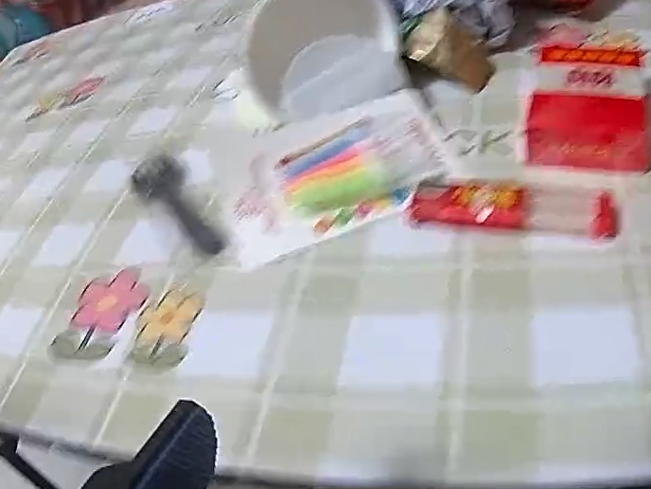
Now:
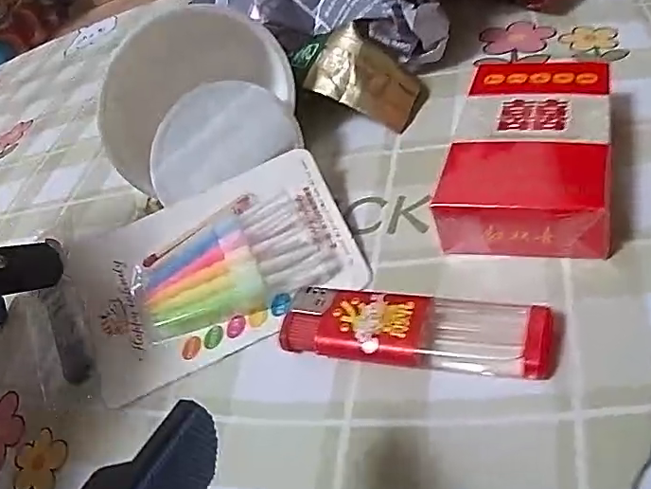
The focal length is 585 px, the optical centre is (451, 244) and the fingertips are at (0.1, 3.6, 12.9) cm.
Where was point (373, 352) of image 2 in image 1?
[483, 222]
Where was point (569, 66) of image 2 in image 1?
[611, 51]
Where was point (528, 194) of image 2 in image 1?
[592, 126]
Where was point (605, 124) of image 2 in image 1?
[641, 88]
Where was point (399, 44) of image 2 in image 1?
[477, 27]
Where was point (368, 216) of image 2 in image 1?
[461, 144]
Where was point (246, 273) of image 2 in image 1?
[375, 169]
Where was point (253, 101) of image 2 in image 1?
[371, 52]
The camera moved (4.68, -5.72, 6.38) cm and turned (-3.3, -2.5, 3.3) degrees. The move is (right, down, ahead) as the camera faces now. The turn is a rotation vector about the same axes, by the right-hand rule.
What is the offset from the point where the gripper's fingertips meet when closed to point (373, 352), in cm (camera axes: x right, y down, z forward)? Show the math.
Same point in image 1: (483, 222)
Lens distortion: small
Corrected for the turn = (483, 222) rotated by (3.3, 2.5, -3.3) degrees = (507, 185)
Shift in y = 185 - 352 = -167 px
Pixels from centre = 185 - 244 = -59 px
Depth = (focal length * move down - pixels from centre * move ahead) / shift = (585 * (-5.72) - (-59) * 6.38) / (-167) = (-3346.2 - (-376.42)) / (-167) = -2969.78 / (-167) = 17.8 cm
Right of the camera = (x - centre x) * depth / focal length = (373 - 451) * 17.8 / 585 = -2.4 cm
Down from the camera = (y - centre y) * depth / focal length = (352 - 244) * 17.8 / 585 = 3.3 cm
Offset = (right, down, depth) - fingertips = (-2.4, 3.3, 17.8) - (0.1, 3.6, 12.9) = (-2.5, -0.3, 4.9) cm
Between the fingers? no
